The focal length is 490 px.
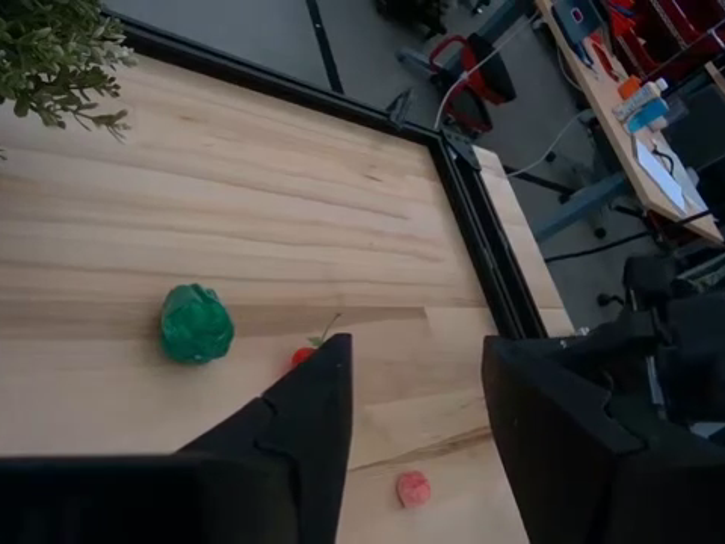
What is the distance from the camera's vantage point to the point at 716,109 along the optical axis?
10.771 ft

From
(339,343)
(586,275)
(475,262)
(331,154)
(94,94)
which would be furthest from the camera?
(586,275)

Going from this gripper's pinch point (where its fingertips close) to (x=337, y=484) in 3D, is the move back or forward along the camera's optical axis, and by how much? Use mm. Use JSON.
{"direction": "back", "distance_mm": 23}

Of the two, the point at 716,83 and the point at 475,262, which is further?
the point at 716,83

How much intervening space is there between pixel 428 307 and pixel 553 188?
3.06m

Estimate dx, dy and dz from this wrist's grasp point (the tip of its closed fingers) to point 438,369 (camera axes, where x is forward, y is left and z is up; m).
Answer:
(0.384, -0.065, -0.079)

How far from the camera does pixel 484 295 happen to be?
60.6cm

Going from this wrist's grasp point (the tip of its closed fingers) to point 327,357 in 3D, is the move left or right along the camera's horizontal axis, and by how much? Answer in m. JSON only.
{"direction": "left", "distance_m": 0.019}

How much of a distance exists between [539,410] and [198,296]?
0.941 ft

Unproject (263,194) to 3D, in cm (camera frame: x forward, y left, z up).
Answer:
(45.6, 9.1, 7.2)

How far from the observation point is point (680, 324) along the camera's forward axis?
1.029 ft

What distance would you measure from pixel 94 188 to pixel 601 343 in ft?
1.28

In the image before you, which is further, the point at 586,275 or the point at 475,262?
the point at 586,275

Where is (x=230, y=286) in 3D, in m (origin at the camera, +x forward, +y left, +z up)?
(0.389, 0.104, -0.011)

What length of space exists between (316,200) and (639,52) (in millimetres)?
4732

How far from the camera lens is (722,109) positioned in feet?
10.70

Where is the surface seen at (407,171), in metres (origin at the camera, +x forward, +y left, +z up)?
(0.626, -0.057, 0.128)

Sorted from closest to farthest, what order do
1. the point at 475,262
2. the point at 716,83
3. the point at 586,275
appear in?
the point at 475,262
the point at 586,275
the point at 716,83

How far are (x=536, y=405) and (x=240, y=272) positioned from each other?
348mm

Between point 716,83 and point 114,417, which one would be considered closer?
point 114,417

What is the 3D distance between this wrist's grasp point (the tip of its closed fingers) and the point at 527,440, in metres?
0.03

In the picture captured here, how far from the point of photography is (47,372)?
0.941ft

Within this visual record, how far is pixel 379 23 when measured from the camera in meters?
2.80

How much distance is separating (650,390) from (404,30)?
304.5 cm

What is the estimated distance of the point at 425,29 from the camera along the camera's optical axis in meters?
3.11

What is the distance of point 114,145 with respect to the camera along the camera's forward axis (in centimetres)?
38.4

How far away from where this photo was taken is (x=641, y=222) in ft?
13.23
